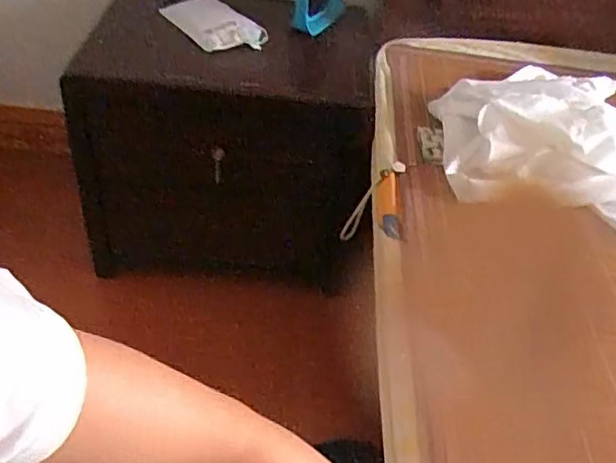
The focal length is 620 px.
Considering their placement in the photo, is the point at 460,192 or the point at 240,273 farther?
the point at 240,273

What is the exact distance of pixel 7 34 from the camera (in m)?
1.332

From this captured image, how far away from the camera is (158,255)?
48.09 inches

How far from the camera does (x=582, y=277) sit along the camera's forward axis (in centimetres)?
76.7

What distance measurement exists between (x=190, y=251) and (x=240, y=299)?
0.135 meters

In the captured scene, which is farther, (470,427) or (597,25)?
(597,25)

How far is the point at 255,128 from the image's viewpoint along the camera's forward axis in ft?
3.264

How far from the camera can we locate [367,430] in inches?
44.37

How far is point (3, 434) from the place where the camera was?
288 mm

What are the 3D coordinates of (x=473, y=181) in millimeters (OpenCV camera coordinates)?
(231, -69, 861)

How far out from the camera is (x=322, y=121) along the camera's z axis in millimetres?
972

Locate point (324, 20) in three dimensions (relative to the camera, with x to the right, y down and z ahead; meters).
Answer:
(0.030, -0.391, 1.142)

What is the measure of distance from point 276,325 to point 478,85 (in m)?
0.573

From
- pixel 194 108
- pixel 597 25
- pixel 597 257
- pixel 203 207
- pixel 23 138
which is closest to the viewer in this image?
pixel 597 257

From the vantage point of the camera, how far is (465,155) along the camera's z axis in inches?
35.08

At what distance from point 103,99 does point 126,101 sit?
0.136ft

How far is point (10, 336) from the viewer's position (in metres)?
0.298

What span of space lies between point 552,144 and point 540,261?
190mm

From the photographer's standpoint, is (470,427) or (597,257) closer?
(470,427)

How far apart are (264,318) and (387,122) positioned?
0.461 m

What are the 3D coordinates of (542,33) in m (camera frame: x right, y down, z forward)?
(0.481, -0.406, 1.258)

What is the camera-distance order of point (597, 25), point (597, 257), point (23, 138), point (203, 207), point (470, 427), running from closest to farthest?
1. point (470, 427)
2. point (597, 257)
3. point (203, 207)
4. point (597, 25)
5. point (23, 138)

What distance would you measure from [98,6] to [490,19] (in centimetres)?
78.4
